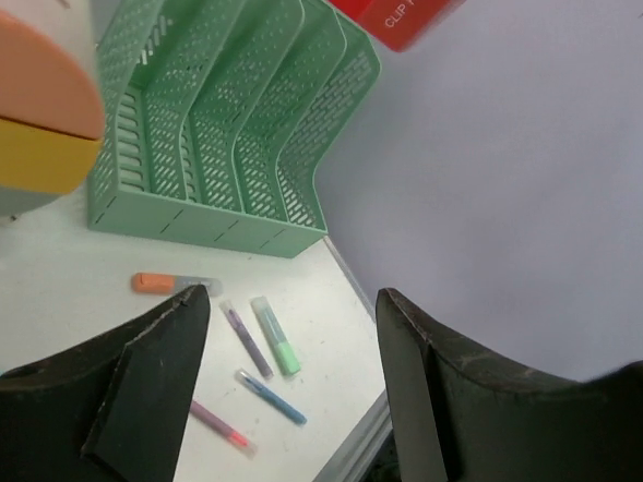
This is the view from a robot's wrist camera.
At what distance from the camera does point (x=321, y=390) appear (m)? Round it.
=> 0.63 meters
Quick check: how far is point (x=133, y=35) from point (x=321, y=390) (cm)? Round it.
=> 52 centimeters
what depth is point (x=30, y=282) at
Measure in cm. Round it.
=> 42 centimeters
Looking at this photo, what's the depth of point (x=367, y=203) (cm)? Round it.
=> 83 centimeters
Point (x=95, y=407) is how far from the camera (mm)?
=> 72 millimeters
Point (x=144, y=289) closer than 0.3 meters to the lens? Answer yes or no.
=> no
